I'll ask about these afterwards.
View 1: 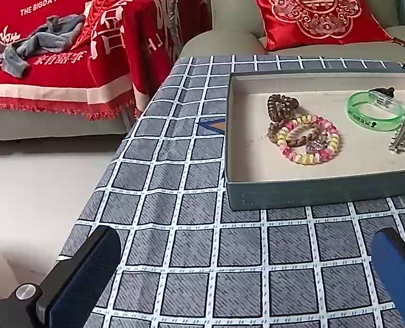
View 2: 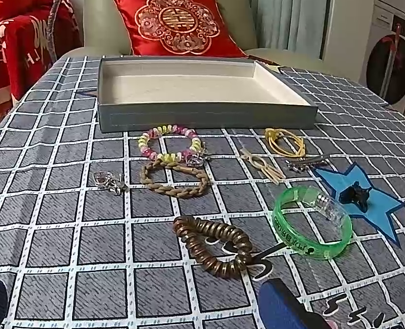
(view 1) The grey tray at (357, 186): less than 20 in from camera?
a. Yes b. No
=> a
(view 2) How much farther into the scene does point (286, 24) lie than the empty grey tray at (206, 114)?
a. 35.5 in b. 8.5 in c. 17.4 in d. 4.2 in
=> a
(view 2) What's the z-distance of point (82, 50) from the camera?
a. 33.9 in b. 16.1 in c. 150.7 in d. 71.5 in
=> a
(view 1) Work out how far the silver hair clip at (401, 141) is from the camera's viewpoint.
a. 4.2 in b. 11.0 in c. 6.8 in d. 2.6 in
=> b
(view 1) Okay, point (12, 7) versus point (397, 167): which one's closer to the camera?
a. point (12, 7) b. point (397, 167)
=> b
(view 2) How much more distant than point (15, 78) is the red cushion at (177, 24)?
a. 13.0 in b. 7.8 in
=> b
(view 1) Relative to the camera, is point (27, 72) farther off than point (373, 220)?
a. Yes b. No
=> a
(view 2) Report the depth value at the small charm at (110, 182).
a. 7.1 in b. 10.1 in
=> b
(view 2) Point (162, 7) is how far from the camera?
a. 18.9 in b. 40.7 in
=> b
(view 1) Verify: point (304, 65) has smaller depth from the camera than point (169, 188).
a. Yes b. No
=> b
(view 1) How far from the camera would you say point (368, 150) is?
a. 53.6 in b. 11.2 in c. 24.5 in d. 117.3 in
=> b
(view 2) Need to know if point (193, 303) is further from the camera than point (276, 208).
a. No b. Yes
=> a
